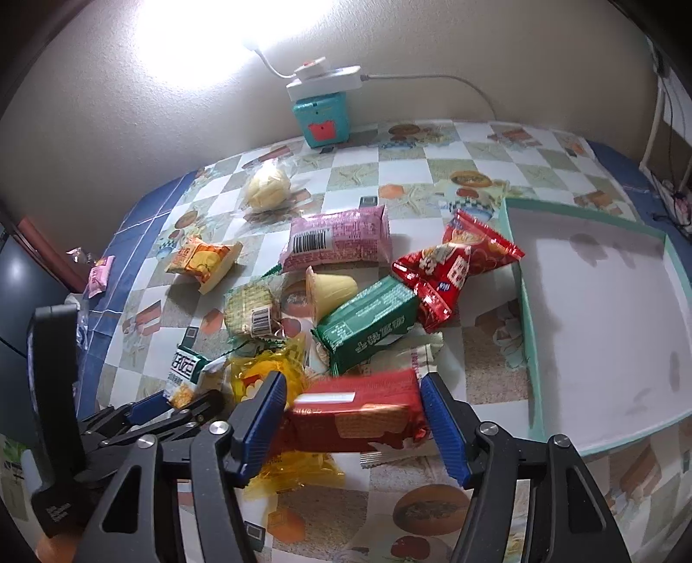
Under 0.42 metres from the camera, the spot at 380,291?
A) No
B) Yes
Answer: B) Yes
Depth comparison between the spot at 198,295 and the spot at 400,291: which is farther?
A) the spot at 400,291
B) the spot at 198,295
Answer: B) the spot at 198,295
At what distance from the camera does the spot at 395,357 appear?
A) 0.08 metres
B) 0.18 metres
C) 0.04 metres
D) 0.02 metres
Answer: B) 0.18 metres
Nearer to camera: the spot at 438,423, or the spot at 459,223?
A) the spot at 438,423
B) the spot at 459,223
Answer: A) the spot at 438,423
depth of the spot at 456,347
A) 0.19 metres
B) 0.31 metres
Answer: A) 0.19 metres
